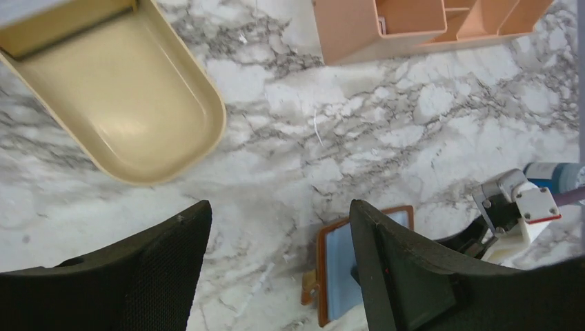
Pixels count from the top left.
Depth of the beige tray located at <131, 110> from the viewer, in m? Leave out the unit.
0.245

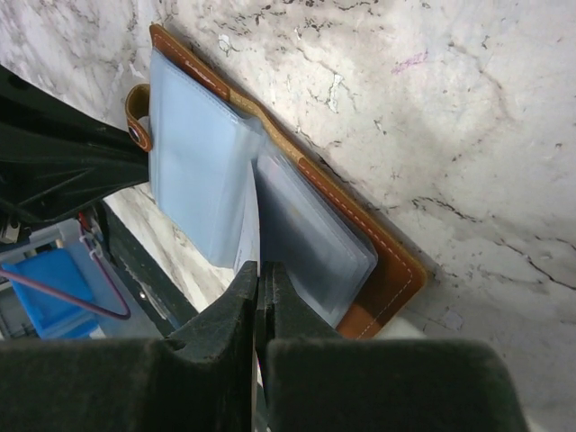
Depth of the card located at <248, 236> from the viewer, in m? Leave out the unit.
0.163

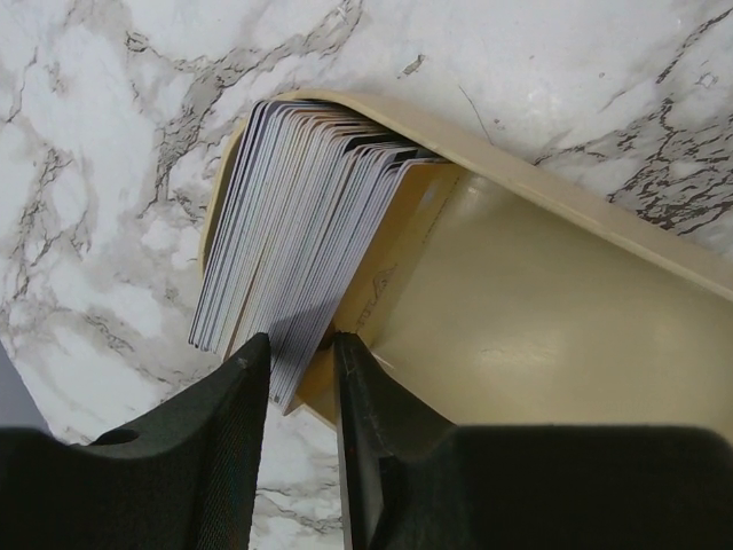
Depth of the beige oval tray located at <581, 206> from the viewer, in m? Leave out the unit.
0.127

